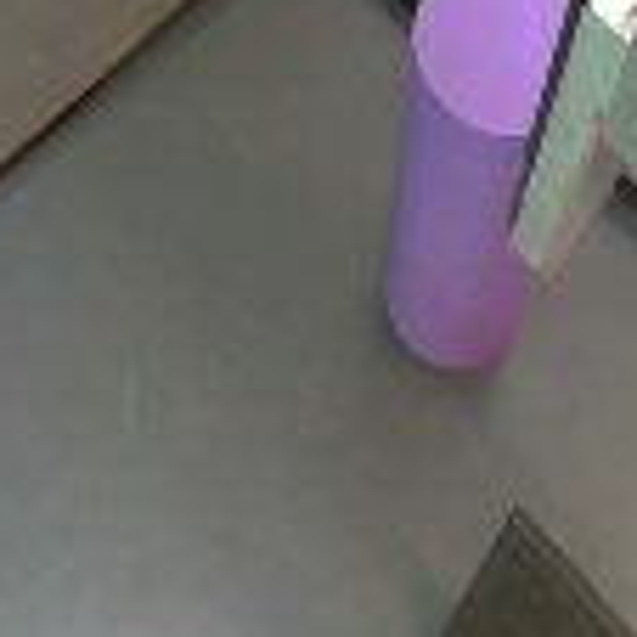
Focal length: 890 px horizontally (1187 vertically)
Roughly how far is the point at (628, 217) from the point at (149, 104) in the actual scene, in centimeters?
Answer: Close to 19 cm.
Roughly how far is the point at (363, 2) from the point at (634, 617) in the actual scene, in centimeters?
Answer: Close to 21 cm.
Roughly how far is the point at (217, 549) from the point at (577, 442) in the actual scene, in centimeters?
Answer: Close to 12 cm.
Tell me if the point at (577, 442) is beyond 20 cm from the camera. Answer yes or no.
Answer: yes
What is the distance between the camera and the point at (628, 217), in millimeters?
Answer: The point at (628, 217) sits about 343 mm away.
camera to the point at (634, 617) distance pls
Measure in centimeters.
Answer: Roughly 29 cm.
